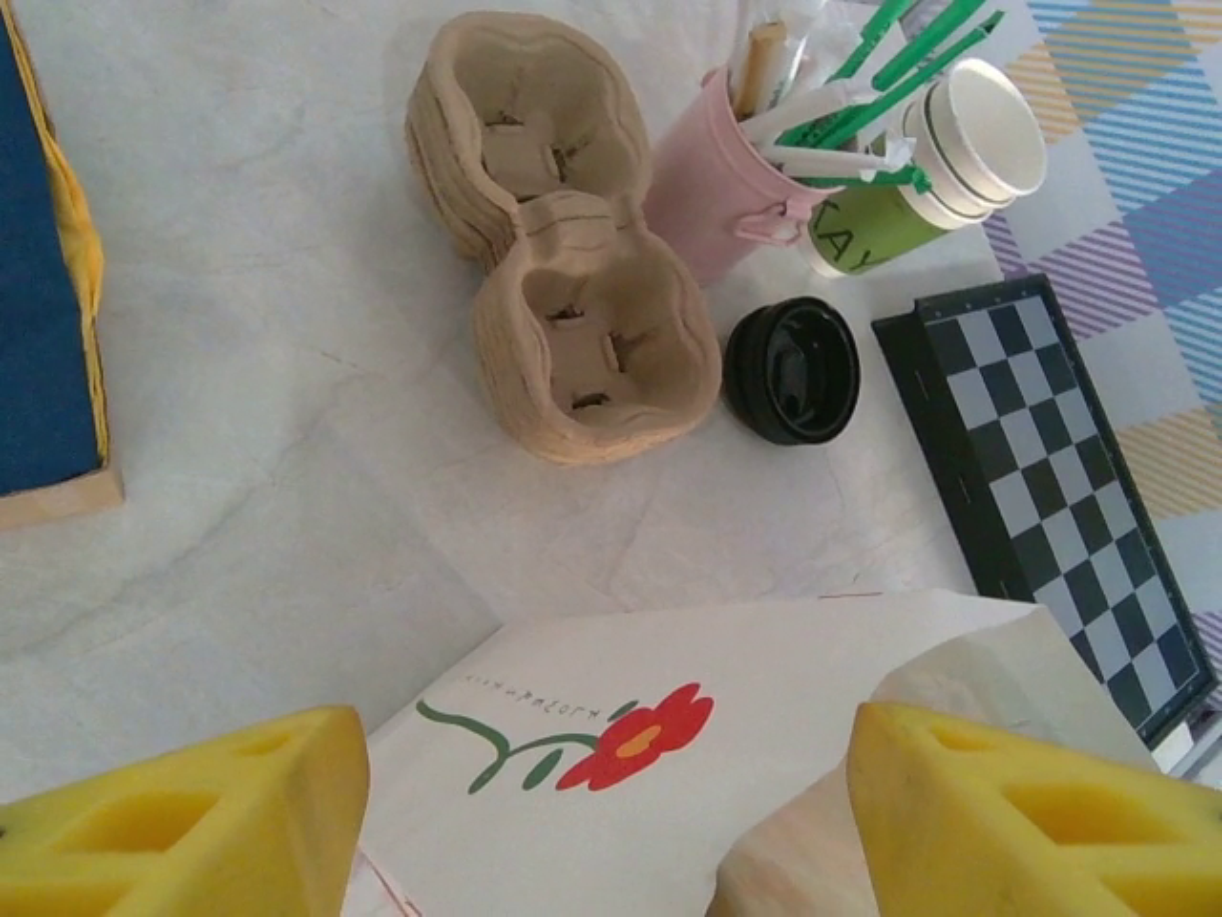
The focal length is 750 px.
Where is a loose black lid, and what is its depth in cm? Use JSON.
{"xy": [791, 371], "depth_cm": 47.2}
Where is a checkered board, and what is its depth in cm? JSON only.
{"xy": [1041, 478], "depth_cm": 54.7}
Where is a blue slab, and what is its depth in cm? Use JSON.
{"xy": [39, 287], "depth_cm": 28.3}
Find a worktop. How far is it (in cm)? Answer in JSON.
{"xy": [287, 478], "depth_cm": 34.2}
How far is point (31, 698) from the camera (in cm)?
27.9
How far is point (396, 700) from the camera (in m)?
0.339
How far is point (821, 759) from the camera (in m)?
0.120
